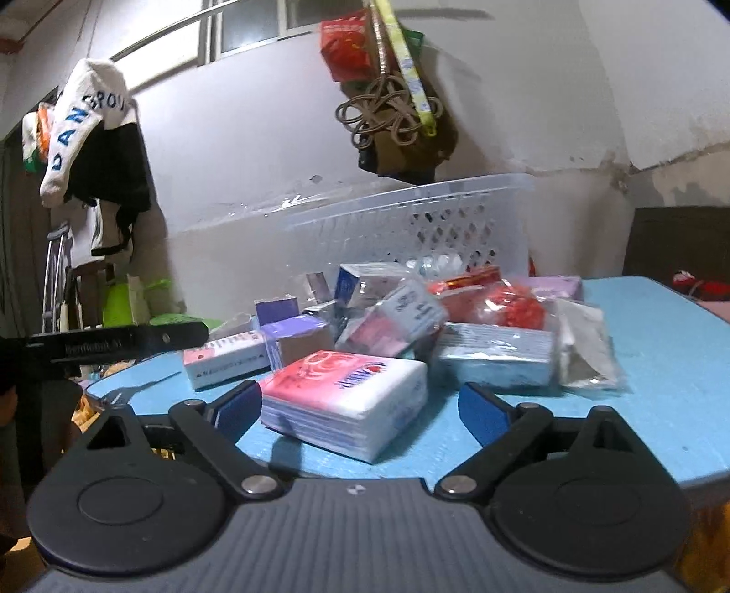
Input: Which has the larger distance to the camera, point <589, 226> or point <277, 319>?
Output: Point <589, 226>
Input: What is the depth value of point <200, 522>?
Output: 1.6in
Input: how far apart point <219, 305> and point <200, 522>
Output: 48.7in
Input: Going by depth from the camera, is point <305, 169> the nearer one relative to point <356, 444>?
Output: No
Input: Less than 63in from the camera: is that where point <447, 54> is?
Output: Yes
Input: More than 30in between the camera and point <219, 305>?
Output: Yes
